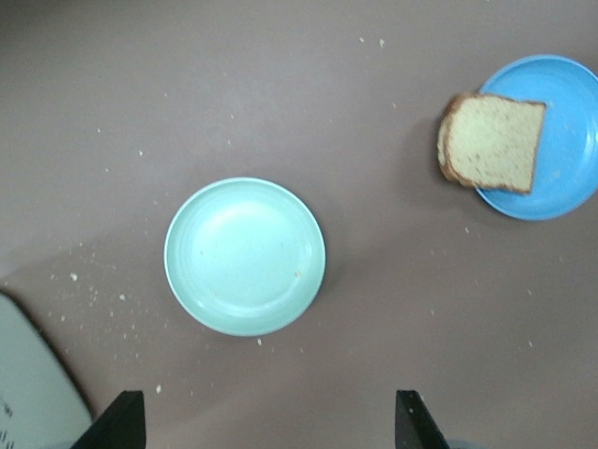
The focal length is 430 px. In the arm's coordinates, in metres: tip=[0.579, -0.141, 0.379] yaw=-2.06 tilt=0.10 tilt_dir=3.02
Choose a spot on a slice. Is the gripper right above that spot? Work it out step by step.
Slice: pixel (488, 132)
Going straight down, the gripper lands at: (279, 233)
Error right in the picture ≈ 0.250 m
Error up in the picture ≈ 0.118 m
Picture right, in the arm's axes = (cos(yaw), sin(yaw)) = (cos(-2.06), sin(-2.06)) = (-0.470, -0.883)
Picture up, in the arm's axes = (-sin(yaw), cos(yaw)) = (0.883, -0.470)
Move = error right × picture right + error up × picture up = 0.250 × (-0.470, -0.883) + 0.118 × (0.883, -0.470) = (-0.013, -0.276) m
New position = tip + move = (0.579, -0.141) + (-0.013, -0.276) = (0.566, -0.417) m
Length of the move = √((-0.013)² + (-0.276)²) = 0.276 m
Lined up (within 0.02 m)? 0.276 ≥ 0.02, so no
